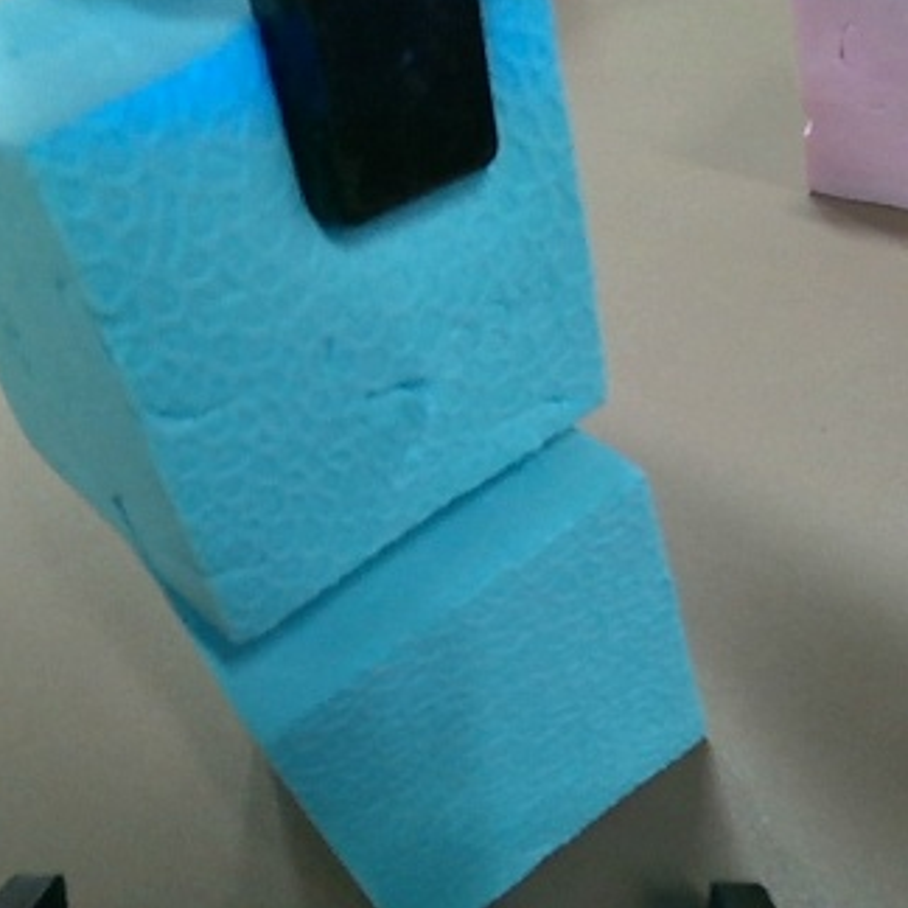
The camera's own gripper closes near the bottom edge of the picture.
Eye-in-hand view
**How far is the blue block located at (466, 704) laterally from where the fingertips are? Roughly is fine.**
Right 1 cm

